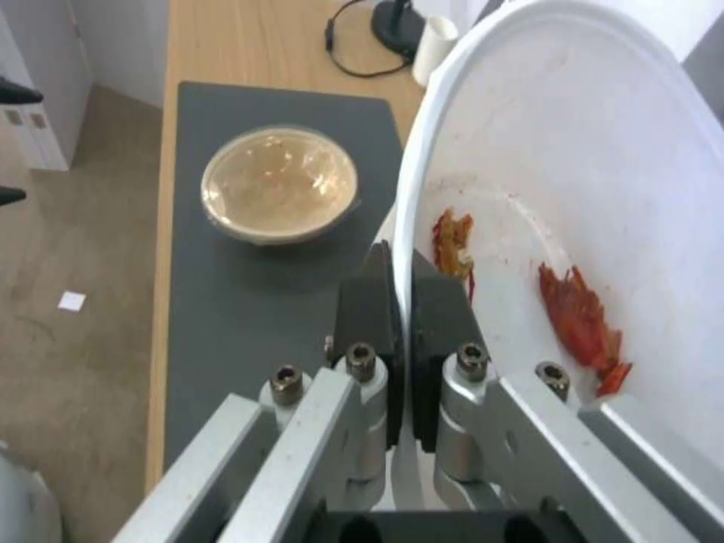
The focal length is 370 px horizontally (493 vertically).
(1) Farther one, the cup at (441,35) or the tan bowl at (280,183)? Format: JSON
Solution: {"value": "cup"}
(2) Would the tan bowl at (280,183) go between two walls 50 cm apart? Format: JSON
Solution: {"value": true}
